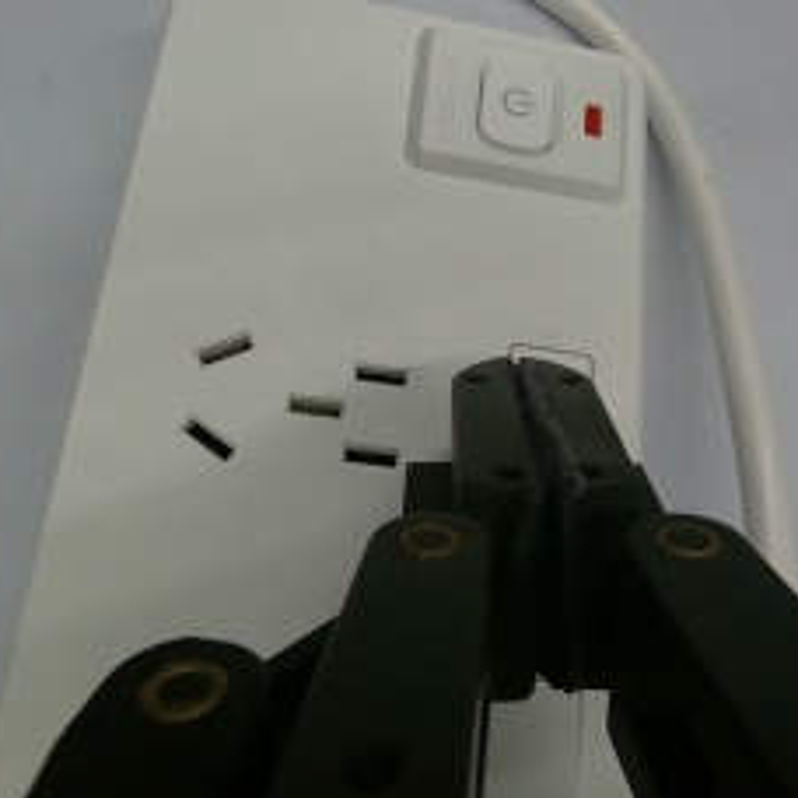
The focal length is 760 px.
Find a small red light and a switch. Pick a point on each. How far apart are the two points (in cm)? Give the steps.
Small red light: at (596, 117), depth ~ 13.4 cm
Switch: at (516, 103), depth ~ 13.1 cm
Difference across the image ~ 1.5 cm
Depth difference = 13.4 - 13.1 = 0.3 cm
Distance = sqrt(difference across the image**2 + depth difference**2) = sqrt(1.5**2 + 0.3**2) = 1.5 cm
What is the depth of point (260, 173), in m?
0.121
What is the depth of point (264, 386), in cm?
11.2
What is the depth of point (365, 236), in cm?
12.1
